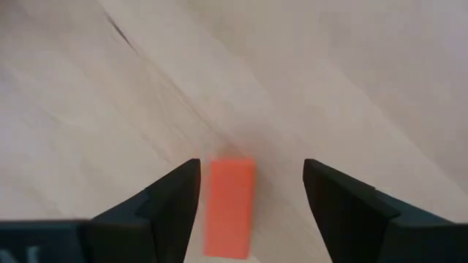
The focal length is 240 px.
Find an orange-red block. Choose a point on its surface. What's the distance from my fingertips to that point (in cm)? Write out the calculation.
Where the fingertips would meet: at (256, 169), depth ≈ 10.9 cm
Orange-red block: at (228, 207), depth ≈ 13.6 cm
Ahead = object depth - fingertip depth = 13.6 - 10.9 = 2.7 cm
Right of the fingertips ≈ -1.3 cm
Down from the fingertips ≈ 2.7 cm
Distance = √(ahead² + right² + down²) = √(2.7² + (-1.3)² + 2.7²) = 4.0 cm
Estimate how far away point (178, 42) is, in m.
0.168
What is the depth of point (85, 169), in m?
0.174
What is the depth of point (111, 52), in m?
0.171
